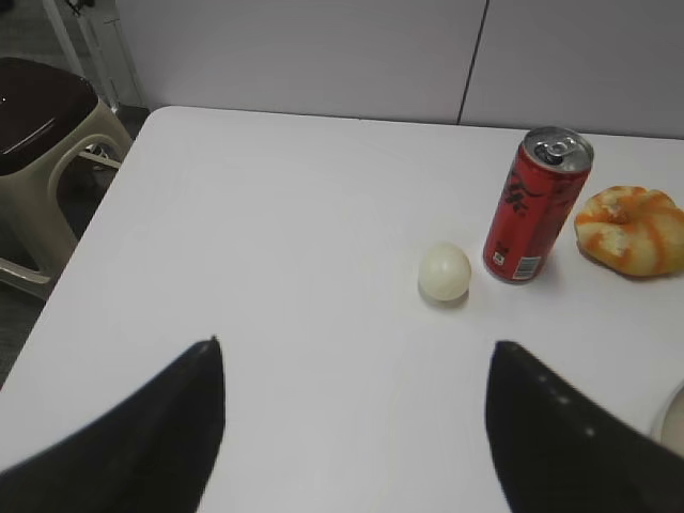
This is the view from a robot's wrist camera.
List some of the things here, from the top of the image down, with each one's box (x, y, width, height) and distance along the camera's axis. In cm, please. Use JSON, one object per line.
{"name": "beige plastic stool", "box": [0, 59, 133, 239], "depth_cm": 95.5}
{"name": "red soda can", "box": [483, 127, 110, 155], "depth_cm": 39.2}
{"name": "bread roll", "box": [574, 186, 110, 91], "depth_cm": 49.5}
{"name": "white egg", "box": [419, 243, 52, 58], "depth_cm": 45.1}
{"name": "beige bowl", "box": [652, 383, 32, 74], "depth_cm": 39.5}

